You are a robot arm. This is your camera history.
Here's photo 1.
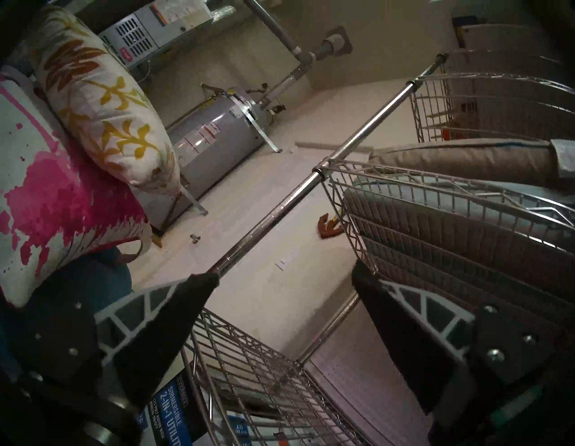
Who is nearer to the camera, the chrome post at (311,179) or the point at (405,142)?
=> The chrome post at (311,179)
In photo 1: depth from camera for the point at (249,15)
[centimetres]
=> ~198.0cm
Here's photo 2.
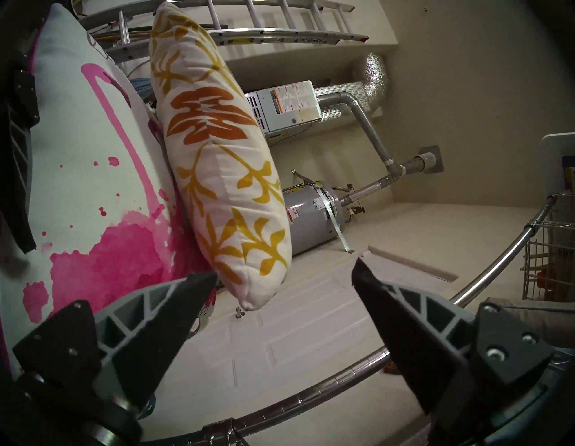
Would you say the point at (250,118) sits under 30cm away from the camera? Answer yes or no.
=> Yes
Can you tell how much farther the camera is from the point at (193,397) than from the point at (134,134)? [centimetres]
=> ~69.2cm
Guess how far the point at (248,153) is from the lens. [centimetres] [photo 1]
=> ~217.9cm
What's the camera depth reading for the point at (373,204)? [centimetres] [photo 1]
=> ~41.0cm
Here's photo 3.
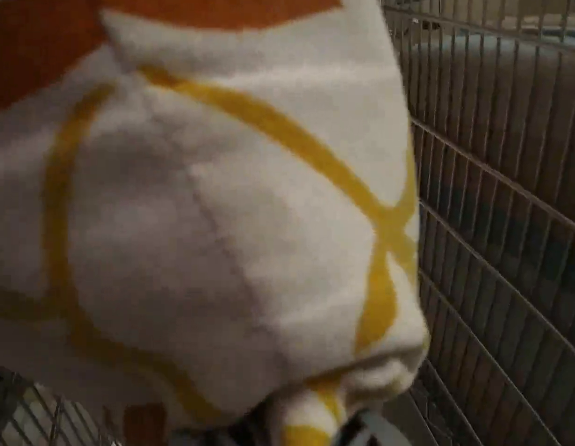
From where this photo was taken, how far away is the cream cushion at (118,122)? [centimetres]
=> ~6.3cm
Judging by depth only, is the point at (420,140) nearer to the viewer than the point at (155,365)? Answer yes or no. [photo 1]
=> No
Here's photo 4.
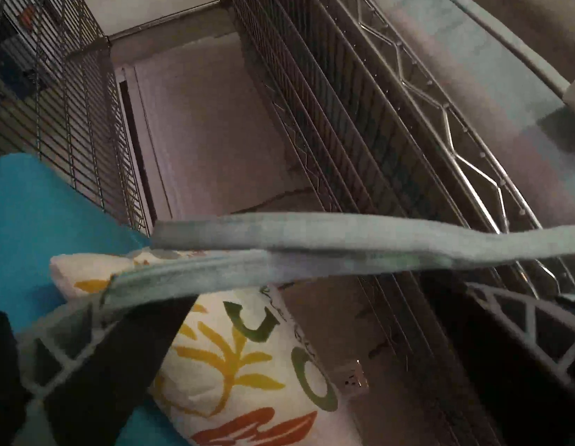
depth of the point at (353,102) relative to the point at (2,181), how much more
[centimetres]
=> ~12.7cm
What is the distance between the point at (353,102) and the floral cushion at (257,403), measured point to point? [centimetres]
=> ~27.8cm
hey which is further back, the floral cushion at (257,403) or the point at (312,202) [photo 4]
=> The point at (312,202)
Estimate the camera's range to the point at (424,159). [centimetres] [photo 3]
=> ~44.3cm
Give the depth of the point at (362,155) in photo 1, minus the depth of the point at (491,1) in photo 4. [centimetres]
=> 110.2cm
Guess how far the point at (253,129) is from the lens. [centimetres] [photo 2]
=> ~20.0cm
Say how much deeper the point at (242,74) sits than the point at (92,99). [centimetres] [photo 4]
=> ~25.8cm
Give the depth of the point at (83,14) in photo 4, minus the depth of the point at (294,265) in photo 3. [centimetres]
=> 65.4cm
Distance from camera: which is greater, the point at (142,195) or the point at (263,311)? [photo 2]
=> The point at (263,311)
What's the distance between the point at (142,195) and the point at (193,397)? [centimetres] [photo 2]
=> ~114.5cm
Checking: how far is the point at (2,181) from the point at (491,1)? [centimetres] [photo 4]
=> ~42.3cm
